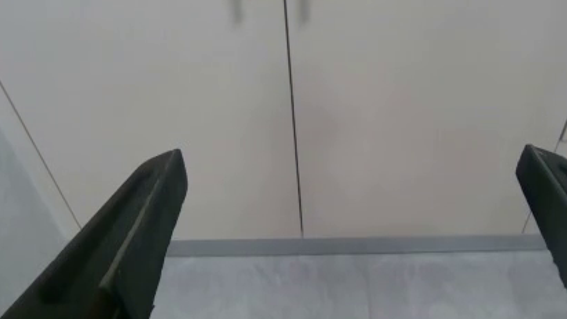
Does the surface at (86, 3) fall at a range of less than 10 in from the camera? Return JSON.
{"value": false}

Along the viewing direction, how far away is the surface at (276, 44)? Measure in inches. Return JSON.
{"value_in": 23.9}

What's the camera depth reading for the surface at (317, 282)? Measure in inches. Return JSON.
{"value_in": 36.3}

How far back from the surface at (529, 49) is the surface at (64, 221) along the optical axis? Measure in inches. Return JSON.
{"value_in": 10.1}

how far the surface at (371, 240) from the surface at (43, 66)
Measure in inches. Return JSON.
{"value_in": 26.3}

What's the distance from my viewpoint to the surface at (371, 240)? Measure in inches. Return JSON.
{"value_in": 37.0}

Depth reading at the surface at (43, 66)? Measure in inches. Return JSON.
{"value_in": 25.2}

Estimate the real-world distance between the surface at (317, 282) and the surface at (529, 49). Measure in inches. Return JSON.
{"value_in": 23.2}

